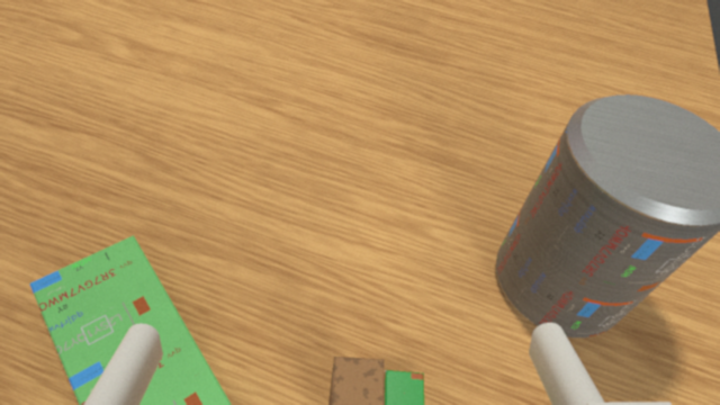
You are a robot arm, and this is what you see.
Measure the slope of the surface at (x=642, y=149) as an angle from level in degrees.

0

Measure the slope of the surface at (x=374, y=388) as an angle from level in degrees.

0

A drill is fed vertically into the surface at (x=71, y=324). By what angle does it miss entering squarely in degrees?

0

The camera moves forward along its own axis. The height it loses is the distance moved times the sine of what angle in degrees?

51

